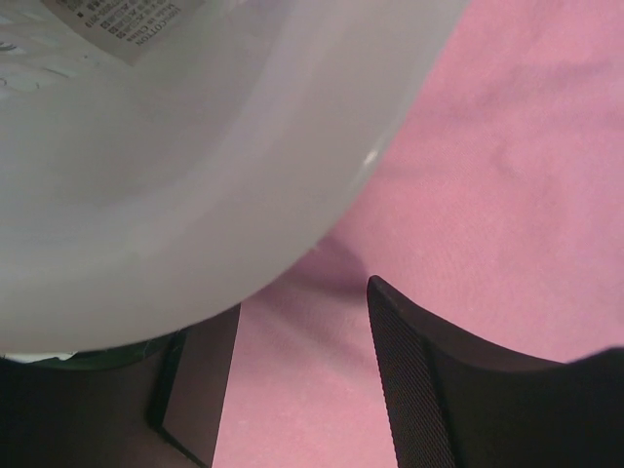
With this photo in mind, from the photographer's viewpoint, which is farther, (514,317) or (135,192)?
(514,317)

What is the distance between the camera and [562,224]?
0.535 feet

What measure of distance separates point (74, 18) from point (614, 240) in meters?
0.23

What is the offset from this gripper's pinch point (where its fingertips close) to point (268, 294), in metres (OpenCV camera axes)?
(-0.013, 0.005, 0.007)

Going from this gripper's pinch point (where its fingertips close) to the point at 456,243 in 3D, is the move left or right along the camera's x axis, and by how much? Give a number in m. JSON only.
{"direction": "right", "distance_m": 0.065}

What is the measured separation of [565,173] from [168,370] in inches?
6.52

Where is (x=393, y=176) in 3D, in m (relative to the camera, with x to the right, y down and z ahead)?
(0.034, -0.023, 0.148)

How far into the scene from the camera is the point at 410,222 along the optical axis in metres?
0.15

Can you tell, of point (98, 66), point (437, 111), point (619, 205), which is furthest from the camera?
point (619, 205)

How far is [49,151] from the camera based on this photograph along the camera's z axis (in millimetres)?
128

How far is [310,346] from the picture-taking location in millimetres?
167

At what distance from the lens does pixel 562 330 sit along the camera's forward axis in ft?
0.59

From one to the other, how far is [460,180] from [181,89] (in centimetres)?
10.9

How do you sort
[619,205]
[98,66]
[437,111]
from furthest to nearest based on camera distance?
[619,205] → [437,111] → [98,66]

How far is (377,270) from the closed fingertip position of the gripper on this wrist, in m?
0.03

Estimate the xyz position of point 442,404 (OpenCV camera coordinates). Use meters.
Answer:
(0.025, 0.030, 0.068)

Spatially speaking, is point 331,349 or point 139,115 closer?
point 139,115

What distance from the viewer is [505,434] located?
5.3cm

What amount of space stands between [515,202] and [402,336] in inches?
3.79

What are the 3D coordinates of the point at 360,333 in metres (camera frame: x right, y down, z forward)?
(0.025, 0.042, 0.168)

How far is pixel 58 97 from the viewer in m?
0.12

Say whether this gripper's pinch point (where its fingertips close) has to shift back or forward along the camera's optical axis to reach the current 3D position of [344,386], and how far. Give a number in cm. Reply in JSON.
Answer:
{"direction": "forward", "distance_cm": 2.6}

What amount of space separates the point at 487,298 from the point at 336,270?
0.07 metres

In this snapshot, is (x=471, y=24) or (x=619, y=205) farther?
(x=619, y=205)

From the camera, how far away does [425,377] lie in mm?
77

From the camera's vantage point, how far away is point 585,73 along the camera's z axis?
0.14 meters

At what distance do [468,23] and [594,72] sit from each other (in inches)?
2.18
